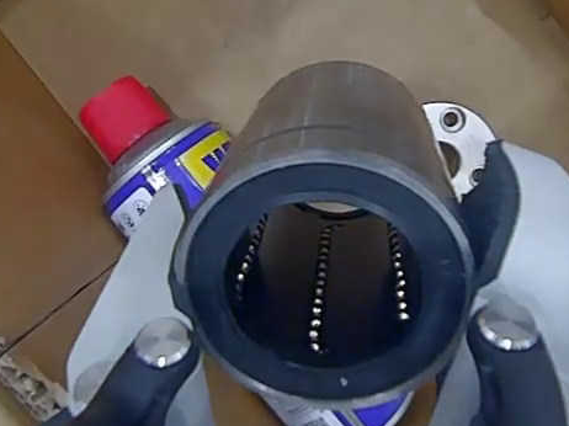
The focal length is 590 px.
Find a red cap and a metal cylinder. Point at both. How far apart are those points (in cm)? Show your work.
Red cap: pixel (122, 113), depth ≈ 25.7 cm
Metal cylinder: pixel (324, 267), depth ≈ 13.0 cm
Offset across the image ≈ 9.9 cm
Depth offset = 25.7 - 13.0 = 12.7 cm
Distance = √(offset across the image² + depth offset²) = √(9.9² + 12.7²) = 16.1 cm
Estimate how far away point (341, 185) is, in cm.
10.0
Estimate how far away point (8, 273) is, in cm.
19.1
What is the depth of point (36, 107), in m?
0.28
